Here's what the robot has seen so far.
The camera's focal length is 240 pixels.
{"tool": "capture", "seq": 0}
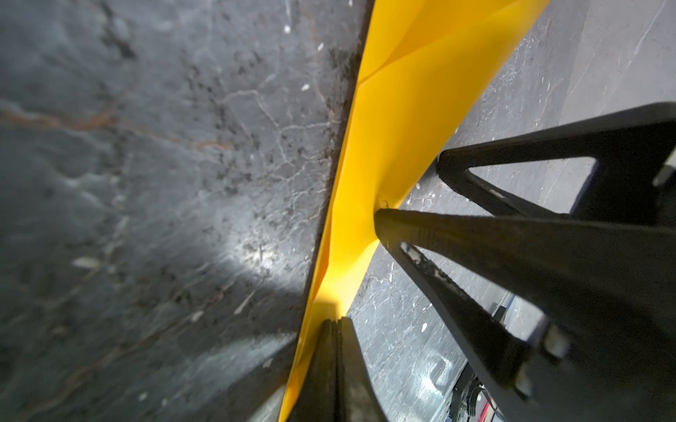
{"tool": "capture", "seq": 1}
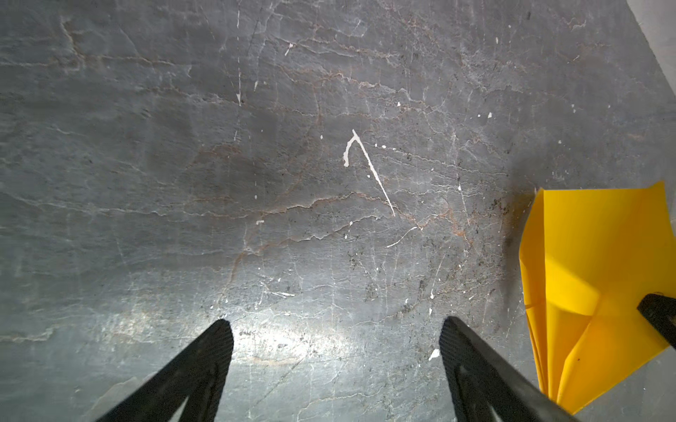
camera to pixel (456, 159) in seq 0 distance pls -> Approximately 0.121 m.
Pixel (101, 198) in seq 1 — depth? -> It's 0.113 m away.
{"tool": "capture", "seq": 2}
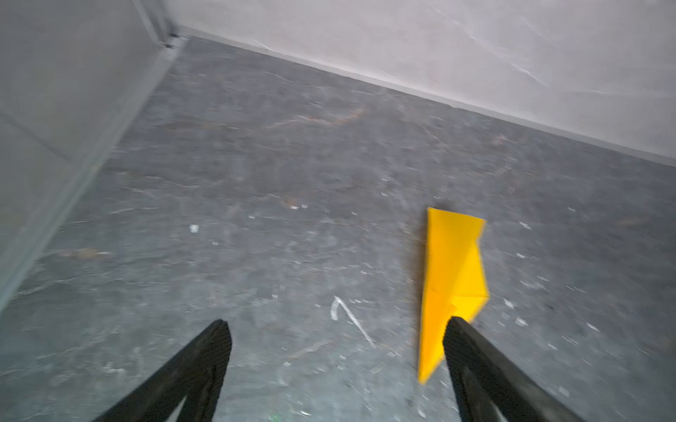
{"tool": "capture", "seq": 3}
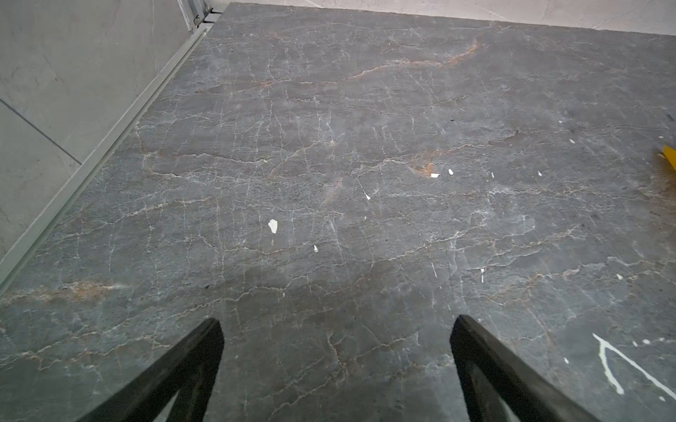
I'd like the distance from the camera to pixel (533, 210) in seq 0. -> About 0.114 m.
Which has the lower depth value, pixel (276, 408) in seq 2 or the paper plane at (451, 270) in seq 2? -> Going with pixel (276, 408) in seq 2.
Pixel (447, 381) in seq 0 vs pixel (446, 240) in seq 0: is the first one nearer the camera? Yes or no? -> no
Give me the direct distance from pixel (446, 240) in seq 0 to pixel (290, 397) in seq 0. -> I'd say 0.081 m.
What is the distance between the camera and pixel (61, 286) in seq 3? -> It's roughly 0.142 m from the lens.
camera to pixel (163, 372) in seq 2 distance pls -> Maybe 0.066 m.
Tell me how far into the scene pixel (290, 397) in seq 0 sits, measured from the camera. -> It's about 0.091 m away.
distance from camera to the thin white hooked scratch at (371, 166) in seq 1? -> It's roughly 0.175 m from the lens.
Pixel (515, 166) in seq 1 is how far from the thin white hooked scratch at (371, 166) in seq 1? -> It comes to 0.182 m.
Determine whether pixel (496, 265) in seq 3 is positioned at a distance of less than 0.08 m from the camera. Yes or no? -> no
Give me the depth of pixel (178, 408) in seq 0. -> I'd say 0.062 m.
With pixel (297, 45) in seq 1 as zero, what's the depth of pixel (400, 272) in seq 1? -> Around 0.041 m, I think.
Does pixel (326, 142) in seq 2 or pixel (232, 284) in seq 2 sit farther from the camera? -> Looks like pixel (326, 142) in seq 2.
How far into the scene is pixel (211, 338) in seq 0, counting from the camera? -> Depth: 0.064 m.
